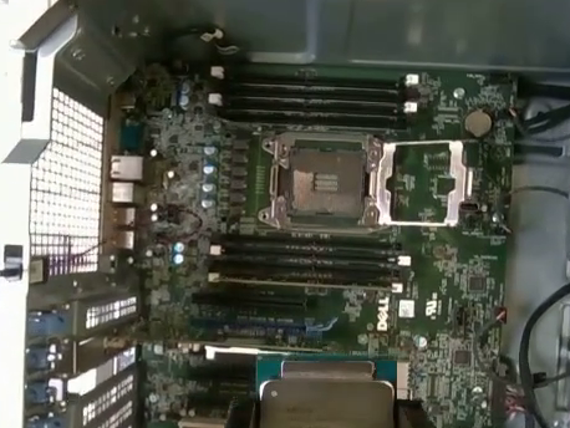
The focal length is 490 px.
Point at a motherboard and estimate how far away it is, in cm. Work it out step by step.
Location: (327, 204)
Endpoints: (136, 262), (504, 262)
Size in pixels = 504 - 136 = 368 px
Actual size ≈ 29.1 cm
Distance = focal length · actual size / size in pixels = 490 · 29.1 / 368 = 38.7 cm
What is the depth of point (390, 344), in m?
0.389
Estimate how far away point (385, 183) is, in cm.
37.5
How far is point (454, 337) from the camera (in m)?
0.388
